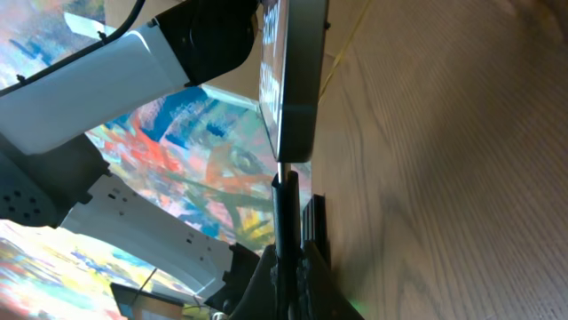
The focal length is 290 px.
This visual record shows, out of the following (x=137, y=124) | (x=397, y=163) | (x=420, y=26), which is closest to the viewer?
(x=397, y=163)

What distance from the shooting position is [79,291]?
1834mm

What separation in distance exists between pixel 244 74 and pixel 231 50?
58.4 centimetres

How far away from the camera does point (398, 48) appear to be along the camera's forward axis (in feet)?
1.436

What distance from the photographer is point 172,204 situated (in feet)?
3.963

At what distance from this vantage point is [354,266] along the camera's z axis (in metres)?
0.379

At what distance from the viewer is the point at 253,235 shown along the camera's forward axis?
51.42 inches

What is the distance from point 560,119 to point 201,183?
1050 mm

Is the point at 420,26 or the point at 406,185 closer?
the point at 406,185

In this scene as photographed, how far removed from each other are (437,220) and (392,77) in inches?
9.68

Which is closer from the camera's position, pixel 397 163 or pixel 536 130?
pixel 536 130

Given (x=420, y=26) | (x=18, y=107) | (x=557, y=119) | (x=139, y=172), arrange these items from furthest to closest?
(x=139, y=172), (x=420, y=26), (x=18, y=107), (x=557, y=119)

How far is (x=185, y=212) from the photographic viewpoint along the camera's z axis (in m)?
1.235

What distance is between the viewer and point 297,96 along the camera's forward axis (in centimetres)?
6.3

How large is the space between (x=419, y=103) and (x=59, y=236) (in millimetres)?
1750

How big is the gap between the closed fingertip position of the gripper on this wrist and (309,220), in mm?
455

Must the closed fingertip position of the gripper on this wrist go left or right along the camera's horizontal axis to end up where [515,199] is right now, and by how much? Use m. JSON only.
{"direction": "right", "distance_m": 0.163}

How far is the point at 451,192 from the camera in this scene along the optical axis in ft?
0.838

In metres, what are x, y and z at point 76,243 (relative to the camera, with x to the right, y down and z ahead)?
(-1.052, 0.436, 1.469)

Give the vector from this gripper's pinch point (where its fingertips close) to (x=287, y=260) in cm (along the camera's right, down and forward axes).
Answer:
(0.2, -0.5, -0.9)

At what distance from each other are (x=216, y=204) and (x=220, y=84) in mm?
553

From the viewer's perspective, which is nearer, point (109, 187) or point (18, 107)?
point (18, 107)

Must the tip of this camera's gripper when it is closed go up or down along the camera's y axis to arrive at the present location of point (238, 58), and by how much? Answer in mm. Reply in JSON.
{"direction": "up", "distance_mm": 115}

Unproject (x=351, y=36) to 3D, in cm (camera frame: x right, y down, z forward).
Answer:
(17.0, -29.7, 69.8)

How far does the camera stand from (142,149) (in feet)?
3.318

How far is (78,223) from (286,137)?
1.038ft

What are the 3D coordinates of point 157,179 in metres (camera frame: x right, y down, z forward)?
(-0.477, 0.080, 1.108)
